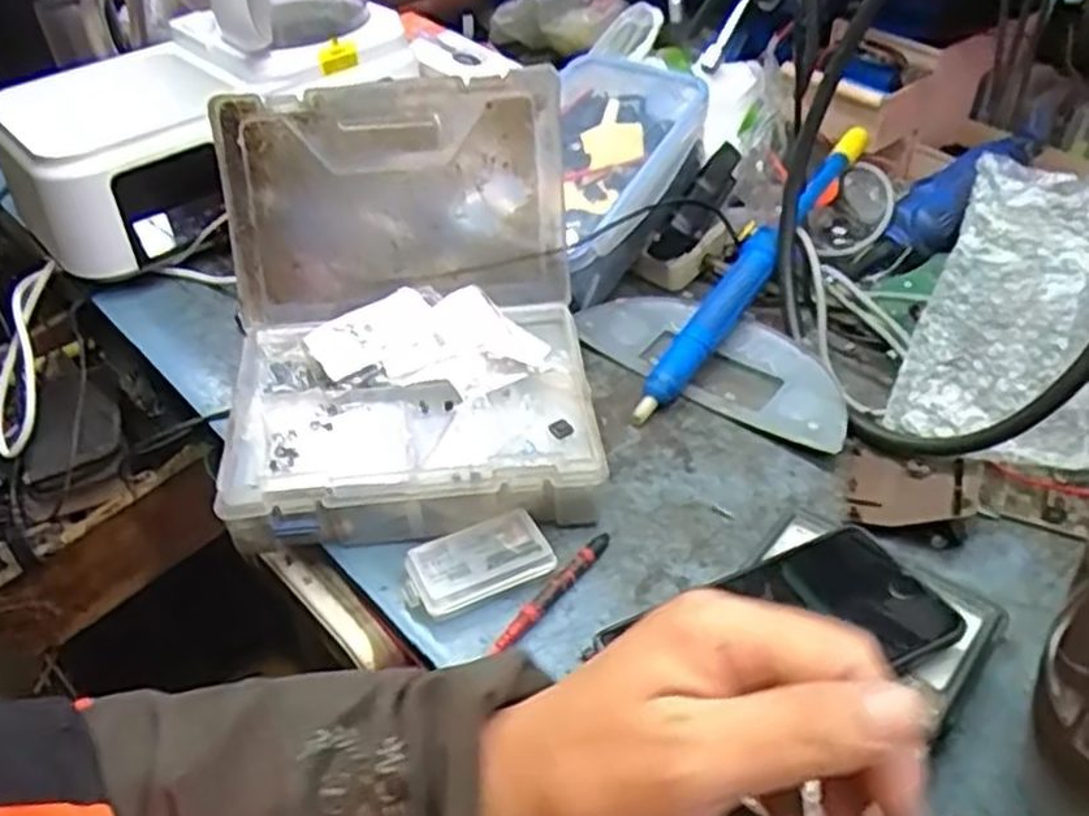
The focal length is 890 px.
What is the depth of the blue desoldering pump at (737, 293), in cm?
67.1
